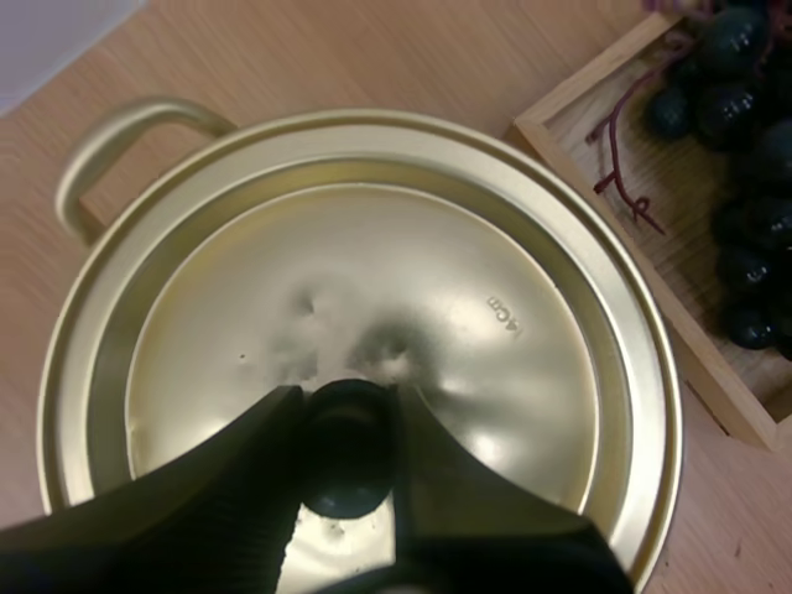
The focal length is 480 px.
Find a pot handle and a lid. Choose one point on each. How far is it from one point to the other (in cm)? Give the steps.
Pot handle: at (103, 145), depth ≈ 12.1 cm
Lid: at (378, 246), depth ≈ 14.0 cm
Difference in the image plane ≈ 7.3 cm
Depth difference = 14.0 - 12.1 = 1.9 cm
Total distance = sqrt(difference in the image plane^2 + depth difference^2) = sqrt(7.3^2 + 1.9^2) = 7.5 cm
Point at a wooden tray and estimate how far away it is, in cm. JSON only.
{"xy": [744, 386], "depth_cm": 18.3}
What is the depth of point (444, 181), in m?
0.138
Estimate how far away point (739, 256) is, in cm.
17.4
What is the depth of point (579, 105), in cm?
20.1
